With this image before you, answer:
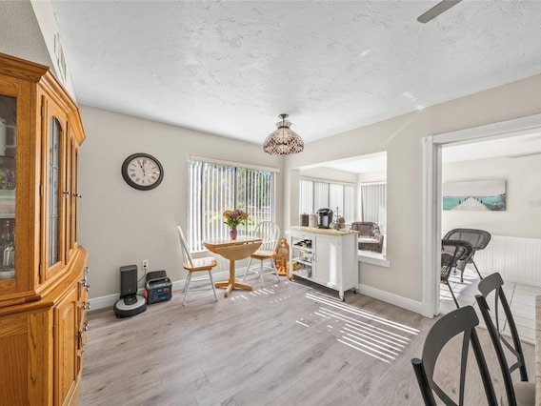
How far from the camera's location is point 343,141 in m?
3.52

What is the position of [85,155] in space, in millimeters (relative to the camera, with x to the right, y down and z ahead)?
(-2158, -550, 2528)

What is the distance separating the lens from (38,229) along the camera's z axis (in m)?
0.93

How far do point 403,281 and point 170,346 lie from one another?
104 inches

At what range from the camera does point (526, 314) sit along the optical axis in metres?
2.80

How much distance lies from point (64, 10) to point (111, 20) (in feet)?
0.80

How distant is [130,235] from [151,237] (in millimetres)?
254

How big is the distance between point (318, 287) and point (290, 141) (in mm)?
2253

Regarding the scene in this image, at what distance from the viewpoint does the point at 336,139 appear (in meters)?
3.61

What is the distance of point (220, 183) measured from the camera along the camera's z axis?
3701 mm

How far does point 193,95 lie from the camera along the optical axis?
2317mm

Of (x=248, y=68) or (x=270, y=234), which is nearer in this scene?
(x=248, y=68)

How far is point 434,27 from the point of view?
1.49m

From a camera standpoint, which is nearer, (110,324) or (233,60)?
(233,60)

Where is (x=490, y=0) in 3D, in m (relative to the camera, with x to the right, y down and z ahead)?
(1.20, -1.11, 1.33)

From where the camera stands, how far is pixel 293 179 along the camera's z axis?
4.44 metres

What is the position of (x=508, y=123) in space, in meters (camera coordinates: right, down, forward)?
(2.12, -0.72, 2.17)

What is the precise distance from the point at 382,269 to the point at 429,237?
72 centimetres

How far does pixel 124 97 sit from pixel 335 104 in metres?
2.29

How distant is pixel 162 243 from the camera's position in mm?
3072

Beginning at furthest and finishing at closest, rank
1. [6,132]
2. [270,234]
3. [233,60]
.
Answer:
[270,234]
[233,60]
[6,132]

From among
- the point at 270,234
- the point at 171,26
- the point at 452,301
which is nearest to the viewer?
the point at 171,26

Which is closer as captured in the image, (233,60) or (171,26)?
(171,26)
